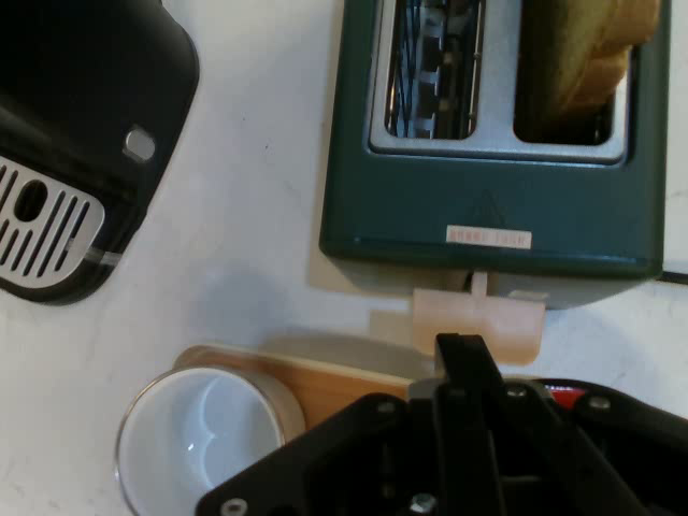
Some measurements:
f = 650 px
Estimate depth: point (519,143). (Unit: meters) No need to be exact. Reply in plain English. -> Seen from the camera, point (519,143) lies at a depth of 0.24 meters.
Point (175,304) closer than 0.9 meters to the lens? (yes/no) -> yes
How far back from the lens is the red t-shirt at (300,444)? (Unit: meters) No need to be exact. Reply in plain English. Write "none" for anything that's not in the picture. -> none
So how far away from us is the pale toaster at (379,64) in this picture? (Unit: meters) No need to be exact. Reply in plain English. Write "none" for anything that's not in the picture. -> none
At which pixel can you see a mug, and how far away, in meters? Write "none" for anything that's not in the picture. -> (199,435), 0.40 meters
